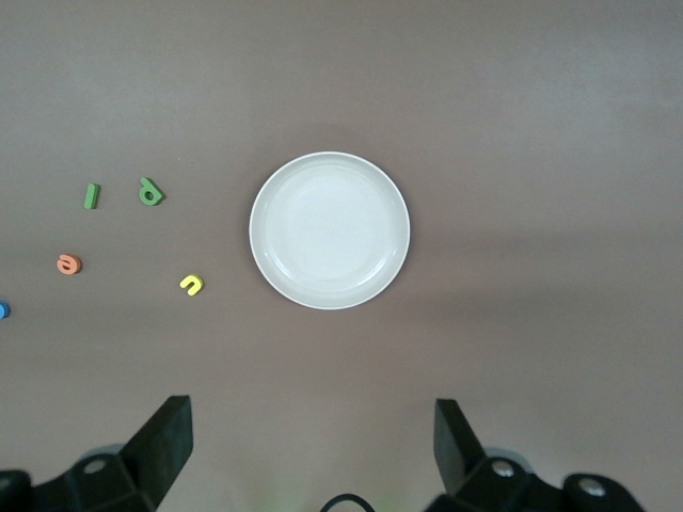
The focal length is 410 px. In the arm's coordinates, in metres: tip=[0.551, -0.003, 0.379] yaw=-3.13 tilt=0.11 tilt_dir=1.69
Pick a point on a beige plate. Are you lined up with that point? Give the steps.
Beige plate: at (329, 230)
Spot straight below the gripper: (329, 238)
Offset right in the image ≈ 0.000 m
Offset up in the image ≈ 0.010 m
Image right, in the arm's axes = (cos(yaw), sin(yaw)) = (cos(-3.13), sin(-3.13)) = (-1.000, -0.012)
Image up, in the arm's axes = (-sin(yaw), cos(yaw)) = (0.012, -1.000)
Move = offset right × image right + offset up × image up = 0.000 × (-1.000, -0.012) + 0.010 × (0.012, -1.000) = (0.000, -0.010) m
New position = tip + move = (0.551, -0.003) + (0.000, -0.010) = (0.551, -0.013) m
Length of the move = √(0.000² + (-0.010)²) = 0.010 m
Lined up (within 0.02 m)? 0.010 < 0.02, so yes
